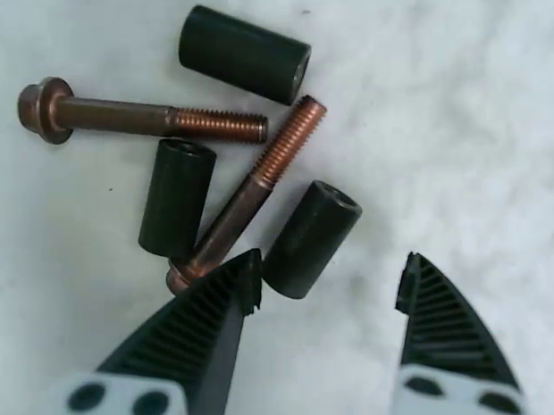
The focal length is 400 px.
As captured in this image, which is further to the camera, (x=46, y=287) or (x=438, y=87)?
(x=46, y=287)

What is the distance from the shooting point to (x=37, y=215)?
148 millimetres

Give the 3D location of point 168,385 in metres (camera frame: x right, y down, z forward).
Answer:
(-0.021, 0.035, 0.079)

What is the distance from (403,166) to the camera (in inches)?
5.01

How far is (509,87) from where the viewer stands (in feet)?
0.385

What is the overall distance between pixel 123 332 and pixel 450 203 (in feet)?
0.418

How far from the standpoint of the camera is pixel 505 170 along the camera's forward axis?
0.124 metres

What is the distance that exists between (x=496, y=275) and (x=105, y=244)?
0.136m

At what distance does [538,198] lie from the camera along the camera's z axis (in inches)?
4.93

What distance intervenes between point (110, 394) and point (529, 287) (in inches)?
5.09

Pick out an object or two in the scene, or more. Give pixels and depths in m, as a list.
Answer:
- diagonal bolt [248, 191]: 0.129 m
- level bolt [141, 117]: 0.125 m

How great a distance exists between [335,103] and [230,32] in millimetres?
38

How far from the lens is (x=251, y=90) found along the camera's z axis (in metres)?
0.119

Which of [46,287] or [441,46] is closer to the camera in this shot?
[441,46]

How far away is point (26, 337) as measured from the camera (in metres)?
0.162

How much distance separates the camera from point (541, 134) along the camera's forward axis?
12.0 centimetres

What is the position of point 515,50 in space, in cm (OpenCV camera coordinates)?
(6.9, -4.5, 11.5)
